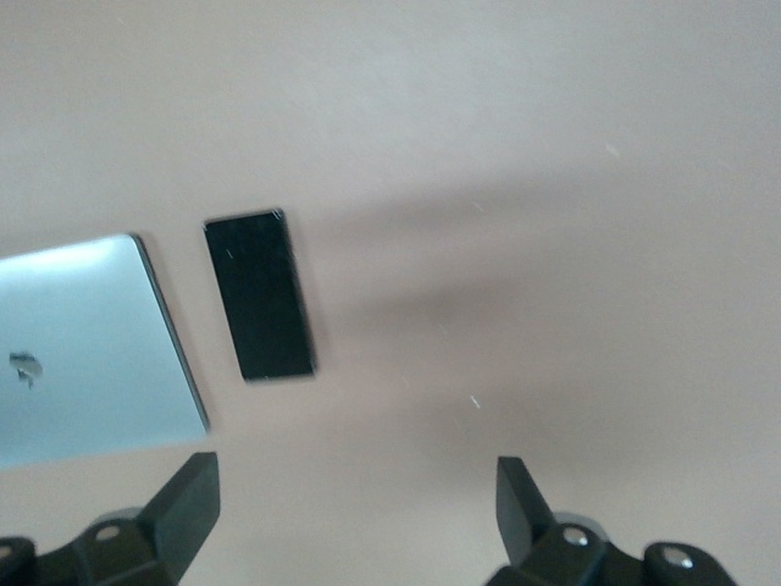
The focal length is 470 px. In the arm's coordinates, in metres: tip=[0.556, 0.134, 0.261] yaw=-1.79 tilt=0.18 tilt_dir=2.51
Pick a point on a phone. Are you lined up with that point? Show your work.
Phone: pixel (250, 249)
Going straight down, the gripper lands at: (400, 277)
Gap right in the image: about -0.131 m
Gap up in the image: about 0.026 m
Image right, in the arm's axes = (cos(yaw), sin(yaw)) = (cos(-1.79), sin(-1.79)) = (-0.217, -0.976)
Image up, in the arm's axes = (-sin(yaw), cos(yaw)) = (0.976, -0.217)
Move = gap right * image right + gap up * image up = -0.131 * (-0.217, -0.976) + 0.026 * (0.976, -0.217) = (0.054, 0.122) m
Goal = tip + move = (0.556, 0.134) + (0.054, 0.122) = (0.610, 0.256) m
Distance to move = sqrt(0.054^2 + 0.122^2) = 0.133 m
Lined up (within 0.02 m)? 0.133 >= 0.02, so no
